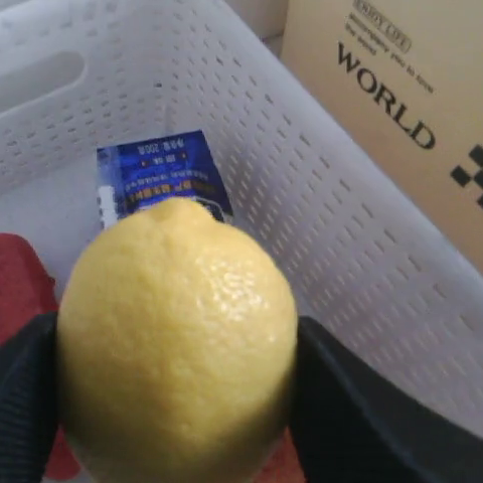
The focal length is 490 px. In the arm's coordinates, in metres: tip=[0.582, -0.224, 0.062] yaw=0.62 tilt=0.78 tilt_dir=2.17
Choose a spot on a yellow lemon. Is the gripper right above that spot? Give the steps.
Yellow lemon: pixel (178, 321)
Where the gripper would land: (179, 351)
Gap right in the image ≈ -0.001 m
Gap up in the image ≈ 0.000 m
Image right, in the arm's axes = (cos(yaw), sin(yaw)) = (cos(0.62), sin(0.62)) = (0.814, 0.581)
Image up, in the arm's axes = (-sin(yaw), cos(yaw)) = (-0.581, 0.814)
Move = gap right × image right + gap up × image up = -0.001 × (0.814, 0.581) + 0.000 × (-0.581, 0.814) = (-0.001, -0.001) m
Goal = tip + move = (0.582, -0.224) + (-0.001, -0.001) = (0.581, -0.225) m
Length of the move = √((-0.001)² + (-0.001)²) = 0.001 m
Lined up (within 0.02 m)? 0.001 < 0.02, so yes
